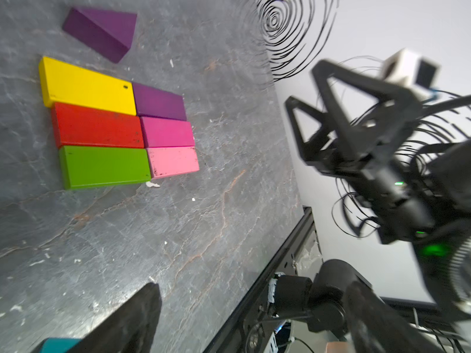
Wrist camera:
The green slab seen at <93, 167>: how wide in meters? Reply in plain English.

Looks like 0.030 m.

